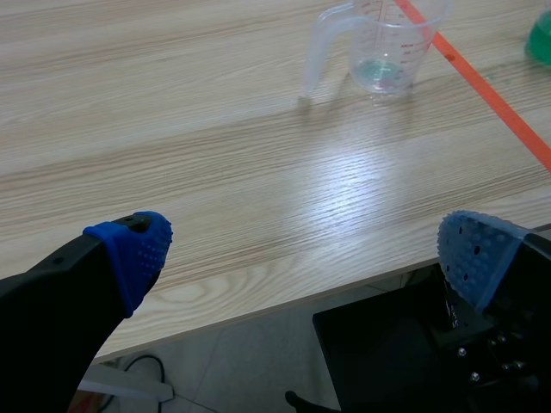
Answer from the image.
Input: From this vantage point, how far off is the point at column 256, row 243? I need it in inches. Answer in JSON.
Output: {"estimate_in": 11.1}
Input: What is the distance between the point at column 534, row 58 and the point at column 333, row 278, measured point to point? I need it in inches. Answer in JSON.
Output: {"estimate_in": 14.3}
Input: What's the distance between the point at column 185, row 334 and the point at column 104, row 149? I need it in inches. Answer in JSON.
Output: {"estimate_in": 8.3}
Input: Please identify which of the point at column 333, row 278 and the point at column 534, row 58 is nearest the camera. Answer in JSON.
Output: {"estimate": "point at column 333, row 278"}
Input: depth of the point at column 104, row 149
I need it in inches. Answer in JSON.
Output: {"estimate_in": 13.5}
